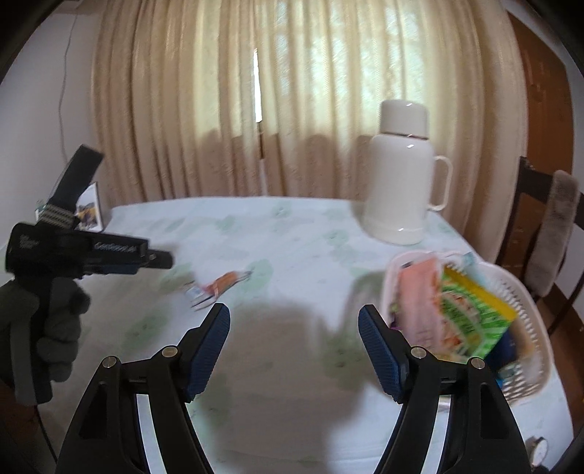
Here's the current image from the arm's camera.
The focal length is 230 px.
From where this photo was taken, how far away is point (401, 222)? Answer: ~34.6 cm.
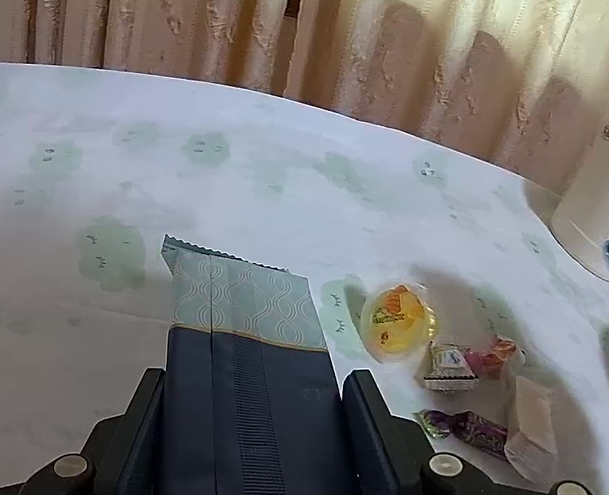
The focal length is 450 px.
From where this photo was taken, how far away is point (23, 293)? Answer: ~20.9 cm.
